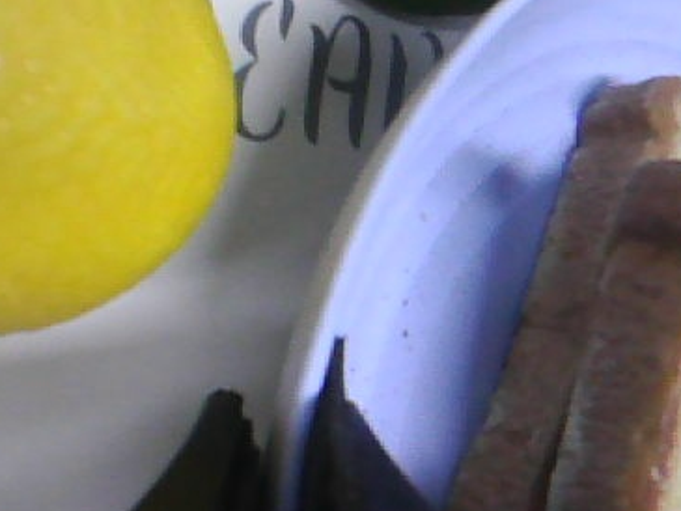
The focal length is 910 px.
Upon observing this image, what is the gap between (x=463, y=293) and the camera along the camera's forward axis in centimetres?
17.1

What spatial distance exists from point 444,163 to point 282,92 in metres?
0.037

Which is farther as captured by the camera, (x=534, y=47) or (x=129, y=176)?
(x=534, y=47)

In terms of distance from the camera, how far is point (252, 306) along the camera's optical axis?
0.168 metres

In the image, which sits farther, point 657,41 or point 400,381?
point 657,41

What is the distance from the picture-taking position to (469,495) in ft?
0.527

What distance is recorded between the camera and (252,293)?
6.63 inches

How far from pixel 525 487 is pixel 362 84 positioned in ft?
0.299

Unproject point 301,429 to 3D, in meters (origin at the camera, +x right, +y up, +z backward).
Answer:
(-0.005, -0.021, -0.112)

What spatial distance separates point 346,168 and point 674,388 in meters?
0.084

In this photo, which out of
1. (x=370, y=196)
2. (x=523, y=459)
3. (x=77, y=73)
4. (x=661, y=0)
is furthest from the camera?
(x=661, y=0)

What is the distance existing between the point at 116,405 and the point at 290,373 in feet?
0.143

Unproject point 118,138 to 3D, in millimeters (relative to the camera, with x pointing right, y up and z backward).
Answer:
(-24, 12, -96)

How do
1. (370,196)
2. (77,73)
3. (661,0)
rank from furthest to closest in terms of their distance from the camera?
(661,0) → (370,196) → (77,73)

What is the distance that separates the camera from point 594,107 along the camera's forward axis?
17.9 cm

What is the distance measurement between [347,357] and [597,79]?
0.254ft

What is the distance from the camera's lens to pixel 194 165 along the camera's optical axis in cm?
10.9

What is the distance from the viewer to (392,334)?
0.162 m

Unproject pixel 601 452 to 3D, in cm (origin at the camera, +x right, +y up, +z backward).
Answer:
(3.7, -2.8, -13.2)

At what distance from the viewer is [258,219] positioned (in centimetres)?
17.2

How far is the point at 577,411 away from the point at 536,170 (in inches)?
2.18

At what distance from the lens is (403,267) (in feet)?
0.537
